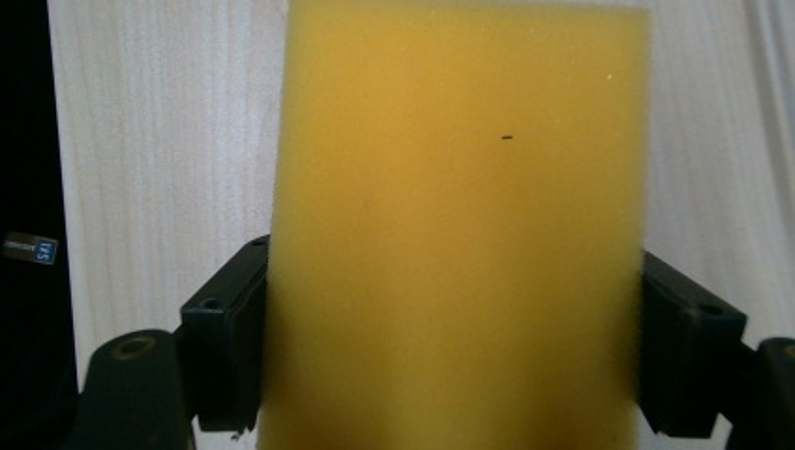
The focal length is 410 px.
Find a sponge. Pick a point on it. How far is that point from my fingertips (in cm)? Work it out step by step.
Where the fingertips would meet: at (429, 248), depth: about 11.2 cm
Sponge: at (460, 235), depth: about 6.2 cm
Forward = object depth - fingertip depth = 6.2 - 11.2 = -5.0 cm
Right of the fingertips: about 0.1 cm
Down from the fingertips: about -0.5 cm
Straight-line distance = sqrt(forward^2 + right^2 + down^2) = sqrt((-5.0)^2 + 0.1^2 + (-0.5)^2) = 5.0 cm
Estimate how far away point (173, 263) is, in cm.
12.6
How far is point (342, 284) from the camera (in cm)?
6.3
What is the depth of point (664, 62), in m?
0.129
